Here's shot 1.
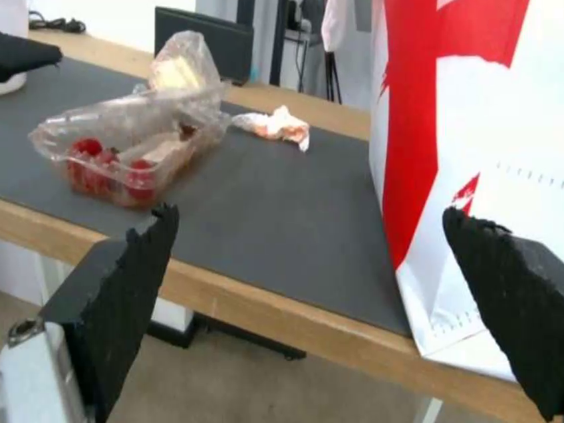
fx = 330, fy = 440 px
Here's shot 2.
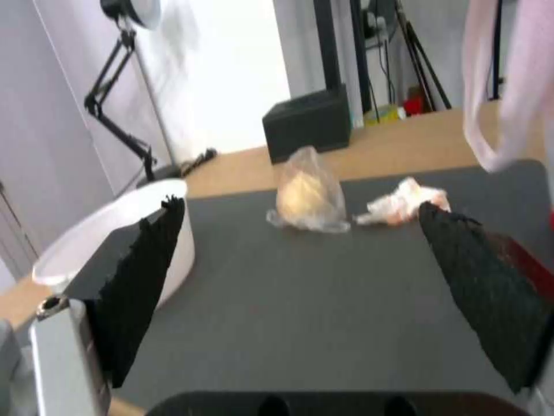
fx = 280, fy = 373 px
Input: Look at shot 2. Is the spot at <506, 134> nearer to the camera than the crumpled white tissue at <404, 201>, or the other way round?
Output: spot at <506, 134>
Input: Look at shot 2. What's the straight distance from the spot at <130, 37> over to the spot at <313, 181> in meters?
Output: 0.678
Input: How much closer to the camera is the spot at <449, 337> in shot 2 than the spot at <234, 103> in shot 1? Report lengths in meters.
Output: 0.362
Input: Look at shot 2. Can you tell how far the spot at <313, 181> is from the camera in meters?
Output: 0.433
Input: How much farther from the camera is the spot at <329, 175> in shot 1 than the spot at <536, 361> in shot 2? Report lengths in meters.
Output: 0.340
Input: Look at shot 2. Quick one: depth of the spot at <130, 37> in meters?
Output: 0.789
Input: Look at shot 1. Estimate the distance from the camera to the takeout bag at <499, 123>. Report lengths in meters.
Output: 0.161
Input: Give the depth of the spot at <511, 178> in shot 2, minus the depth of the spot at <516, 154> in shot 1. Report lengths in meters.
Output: 0.227
